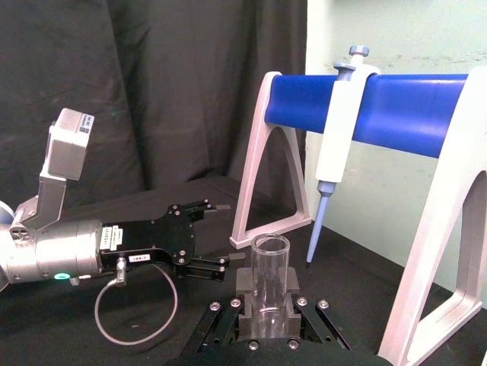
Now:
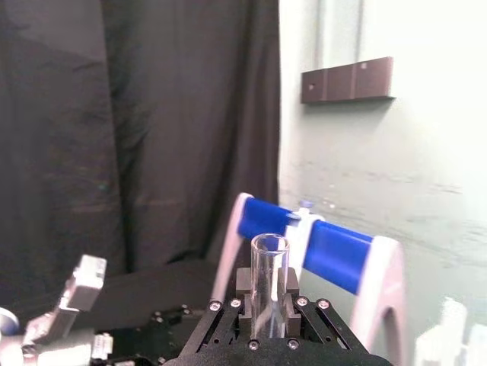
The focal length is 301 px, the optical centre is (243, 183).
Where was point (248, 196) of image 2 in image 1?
[275, 74]
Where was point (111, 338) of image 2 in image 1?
[121, 230]
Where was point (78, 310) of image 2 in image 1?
[65, 180]
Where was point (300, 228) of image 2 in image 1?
[354, 82]
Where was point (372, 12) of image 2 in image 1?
out of view
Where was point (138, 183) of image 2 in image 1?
[146, 89]
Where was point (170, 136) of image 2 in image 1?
[177, 30]
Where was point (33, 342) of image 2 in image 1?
[22, 225]
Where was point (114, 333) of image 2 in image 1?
[124, 226]
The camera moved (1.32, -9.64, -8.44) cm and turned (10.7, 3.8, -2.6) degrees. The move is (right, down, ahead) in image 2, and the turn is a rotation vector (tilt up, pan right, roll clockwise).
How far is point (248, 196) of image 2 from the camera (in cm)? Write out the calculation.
Match in image 1: (275, 74)
Lens distortion: small
Without the rotation = (275, 74) rotated by (-10.7, -3.8, 2.6) degrees = (257, 136)
Parallax in y = 136 - 196 = -60 px
Pixels from centre = 136 - 183 = -47 px
Depth = (focal length * move down - pixels from centre * move ahead) / parallax = (301 * (-9.64) - (-47) * (-8.44)) / (-60) = (-2901.64 - 396.68) / (-60) = -3298.32 / (-60) = 55.0 cm
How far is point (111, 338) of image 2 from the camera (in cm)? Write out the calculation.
Match in image 1: (121, 230)
Lens distortion: small
Without the rotation = (121, 230) rotated by (-10.7, -3.8, 2.6) degrees = (87, 286)
Parallax in y = 286 - 338 = -52 px
Pixels from centre = 286 - 183 = 103 px
Depth = (focal length * move down - pixels from centre * move ahead) / parallax = (301 * (-9.64) - 103 * (-8.44)) / (-52) = (-2901.64 - (-869.32)) / (-52) = -2032.32 / (-52) = 39.1 cm
